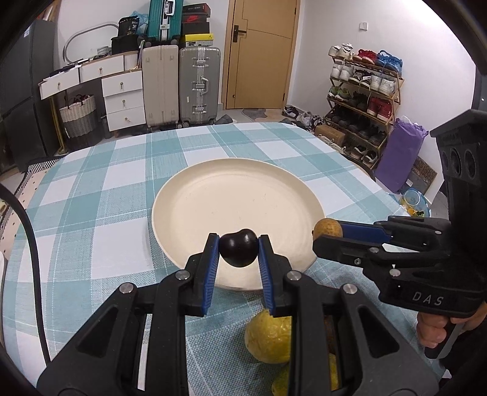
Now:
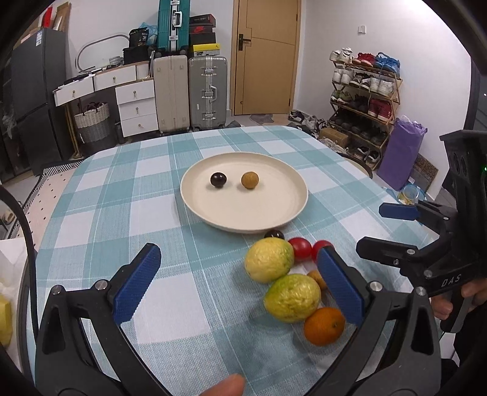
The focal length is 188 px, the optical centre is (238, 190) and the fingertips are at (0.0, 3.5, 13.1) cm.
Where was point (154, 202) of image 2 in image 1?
[122, 227]
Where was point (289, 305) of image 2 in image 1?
out of view
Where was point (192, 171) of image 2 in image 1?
[170, 186]
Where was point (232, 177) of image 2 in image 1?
[223, 195]
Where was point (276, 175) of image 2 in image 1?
[280, 189]
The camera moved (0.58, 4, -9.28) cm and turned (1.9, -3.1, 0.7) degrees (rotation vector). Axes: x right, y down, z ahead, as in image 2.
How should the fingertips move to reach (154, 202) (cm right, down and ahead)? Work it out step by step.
Match in image 1: (122, 227)
Lens distortion: too large to triangulate
Estimated depth ≈ 31.3 cm
Right of the camera ≈ -15.1 cm
Down from the camera ≈ 2.0 cm
From the fingertips = (right, down, depth) - fingertips = (-15.1, 2.0, 31.3) - (0.0, 3.5, 13.1) = (-15.1, -1.5, 18.2) cm
If I closed now, would that point be between the fingertips? no
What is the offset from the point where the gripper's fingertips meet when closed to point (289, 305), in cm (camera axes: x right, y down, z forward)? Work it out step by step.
Match in image 1: out of view, so can't triangulate
Estimated depth ≈ 14.4 cm
Right of the camera ≈ 4.7 cm
Down from the camera ≈ 10.5 cm
From the fingertips = (right, down, depth) - fingertips = (4.7, 10.5, 14.4) - (0.0, 3.5, 13.1) = (4.7, 7.0, 1.3) cm
If I closed now, would that point be between the fingertips? no
